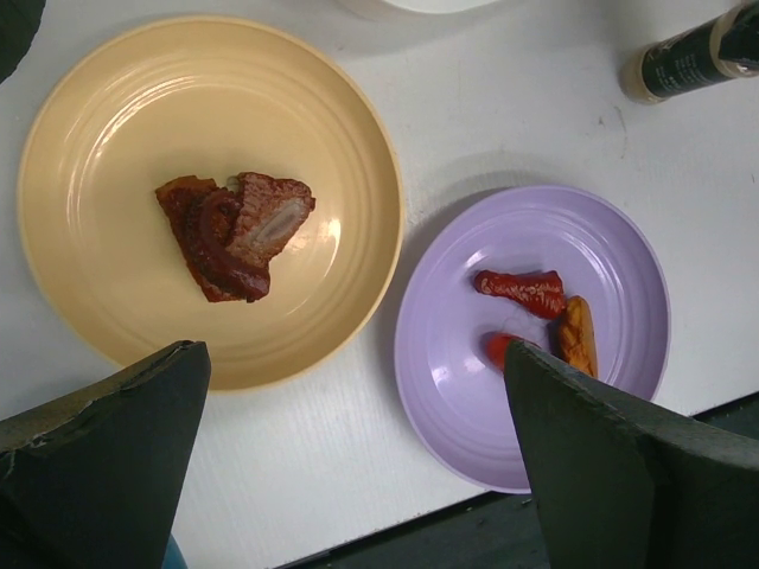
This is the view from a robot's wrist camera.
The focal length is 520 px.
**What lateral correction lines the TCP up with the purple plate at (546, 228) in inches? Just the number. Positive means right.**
+4.9

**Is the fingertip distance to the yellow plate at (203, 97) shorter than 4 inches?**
no

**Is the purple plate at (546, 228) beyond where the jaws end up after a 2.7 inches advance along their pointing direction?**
yes

